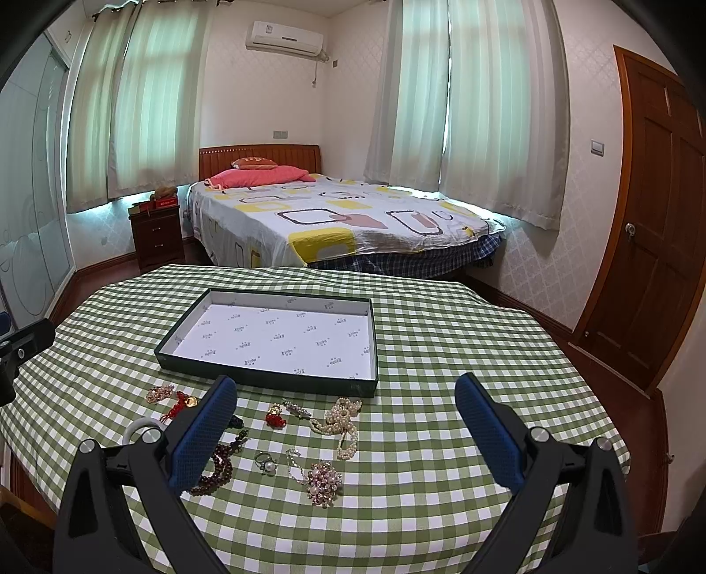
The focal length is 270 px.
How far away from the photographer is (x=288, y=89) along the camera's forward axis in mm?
2219

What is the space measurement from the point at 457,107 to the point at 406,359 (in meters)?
1.847

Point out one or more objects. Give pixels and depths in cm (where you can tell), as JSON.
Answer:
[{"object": "ring", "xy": [266, 462]}, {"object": "pearl necklace", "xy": [342, 422]}, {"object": "wooden door", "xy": [653, 221]}, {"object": "pink brooch", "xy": [324, 481], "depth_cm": 23.3}]

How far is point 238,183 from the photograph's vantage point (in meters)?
1.935

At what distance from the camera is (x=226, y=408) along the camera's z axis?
0.318 ft

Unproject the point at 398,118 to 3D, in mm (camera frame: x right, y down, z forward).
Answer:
(428, -1448, 1727)

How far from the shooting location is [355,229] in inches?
32.83

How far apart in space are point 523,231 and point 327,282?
1.469 metres

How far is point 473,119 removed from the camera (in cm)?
132.3

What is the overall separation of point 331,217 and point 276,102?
7.685 feet

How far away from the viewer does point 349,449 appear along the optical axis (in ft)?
0.895

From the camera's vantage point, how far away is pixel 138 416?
262mm

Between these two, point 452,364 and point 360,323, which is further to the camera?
point 360,323

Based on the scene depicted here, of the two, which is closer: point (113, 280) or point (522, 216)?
point (522, 216)

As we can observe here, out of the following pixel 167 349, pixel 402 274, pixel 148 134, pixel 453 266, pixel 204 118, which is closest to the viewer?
pixel 167 349

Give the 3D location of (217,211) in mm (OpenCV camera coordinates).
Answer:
(-675, -492, 1274)

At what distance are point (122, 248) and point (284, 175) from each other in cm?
171.7

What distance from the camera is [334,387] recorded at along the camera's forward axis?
1.095 feet
